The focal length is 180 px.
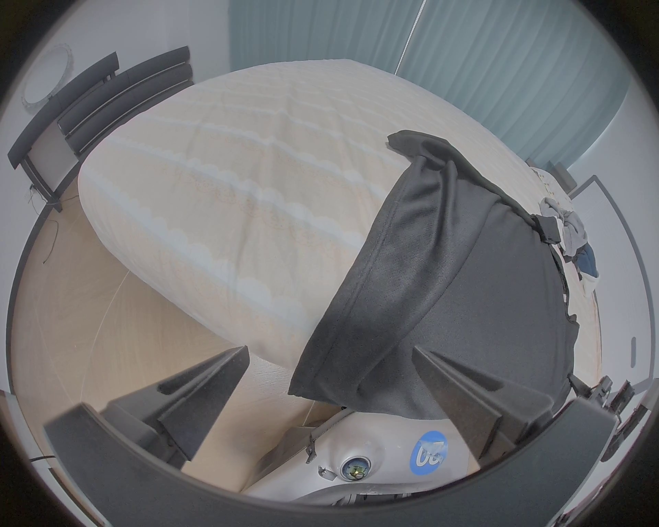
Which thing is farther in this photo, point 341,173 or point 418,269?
point 341,173

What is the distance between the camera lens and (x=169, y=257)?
0.118m

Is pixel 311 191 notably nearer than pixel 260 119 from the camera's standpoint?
Yes

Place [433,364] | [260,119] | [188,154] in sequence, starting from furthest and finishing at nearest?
1. [260,119]
2. [188,154]
3. [433,364]

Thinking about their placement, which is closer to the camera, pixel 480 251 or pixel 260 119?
pixel 480 251

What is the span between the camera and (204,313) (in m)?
0.129

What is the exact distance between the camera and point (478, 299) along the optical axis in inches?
5.61

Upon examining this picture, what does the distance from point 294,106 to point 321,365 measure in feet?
1.173

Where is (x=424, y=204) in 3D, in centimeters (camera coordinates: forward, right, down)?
(17.9, 10.6, -6.5)

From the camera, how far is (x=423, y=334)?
123mm

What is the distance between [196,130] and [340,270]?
10.78 inches

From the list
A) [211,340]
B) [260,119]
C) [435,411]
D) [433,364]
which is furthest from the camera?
[211,340]

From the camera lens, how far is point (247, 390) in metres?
0.409

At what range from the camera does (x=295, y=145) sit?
18.8 cm

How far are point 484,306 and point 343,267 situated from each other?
0.152 meters

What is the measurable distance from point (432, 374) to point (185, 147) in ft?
1.021

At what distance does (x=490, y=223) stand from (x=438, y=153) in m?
0.128

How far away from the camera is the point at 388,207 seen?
16.6 centimetres

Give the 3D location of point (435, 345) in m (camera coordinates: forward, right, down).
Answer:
(0.121, 0.085, 0.066)

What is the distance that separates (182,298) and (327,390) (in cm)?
14.7

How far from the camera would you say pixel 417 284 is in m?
0.131

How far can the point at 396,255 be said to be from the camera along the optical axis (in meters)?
0.143

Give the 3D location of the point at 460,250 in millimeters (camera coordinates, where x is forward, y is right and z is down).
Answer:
(147, 126, -12)
